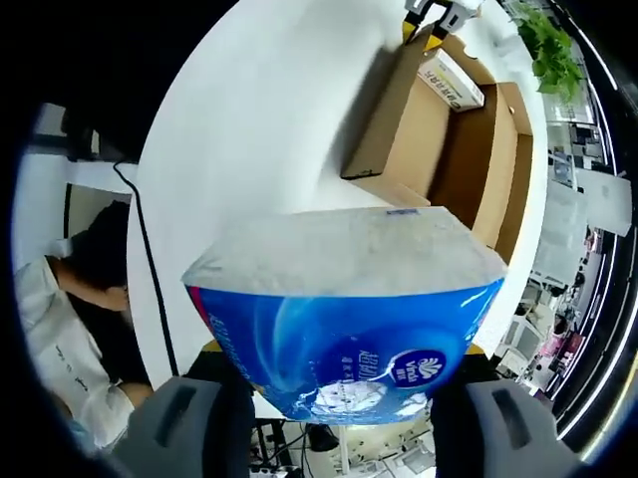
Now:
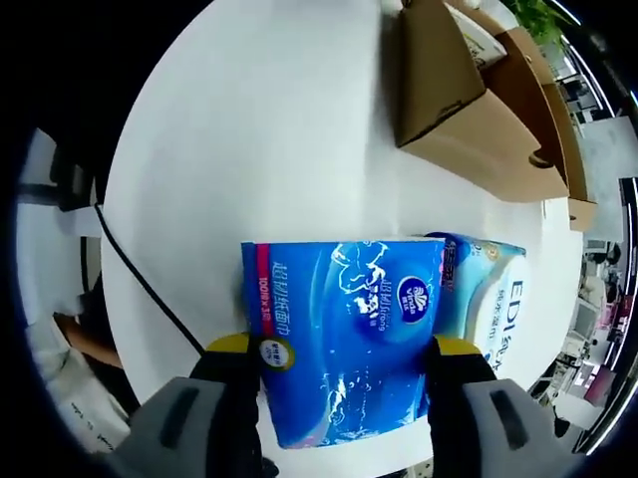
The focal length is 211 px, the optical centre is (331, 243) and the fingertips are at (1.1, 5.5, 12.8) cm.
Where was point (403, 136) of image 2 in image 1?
[345, 171]
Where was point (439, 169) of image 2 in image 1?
[377, 199]
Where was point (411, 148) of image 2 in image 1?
[351, 182]
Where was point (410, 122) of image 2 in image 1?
[352, 163]
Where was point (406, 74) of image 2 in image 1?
[371, 116]
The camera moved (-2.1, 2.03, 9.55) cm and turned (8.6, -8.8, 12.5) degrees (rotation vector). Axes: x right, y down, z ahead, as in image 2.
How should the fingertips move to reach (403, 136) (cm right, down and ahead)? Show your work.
In image 1: (345, 171)
Lens distortion: too large to triangulate
Estimated depth ≈ 14.4 cm
Right of the camera ≈ 5.6 cm
Down from the camera ≈ -8.4 cm
Offset = (right, down, depth) − fingertips = (5.6, -8.4, 14.4) − (1.1, 5.5, 12.8) = (4.5, -13.9, 1.6) cm
Between the fingers? no
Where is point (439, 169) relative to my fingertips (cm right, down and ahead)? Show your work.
In image 1: (377, 199)
Lens distortion: too large to triangulate
Estimated depth ≈ 16.0 cm
Right of the camera ≈ 9.4 cm
Down from the camera ≈ -6.5 cm
Offset = (right, down, depth) − fingertips = (9.4, -6.5, 16.0) − (1.1, 5.5, 12.8) = (8.3, -12.0, 3.2) cm
Between the fingers? no
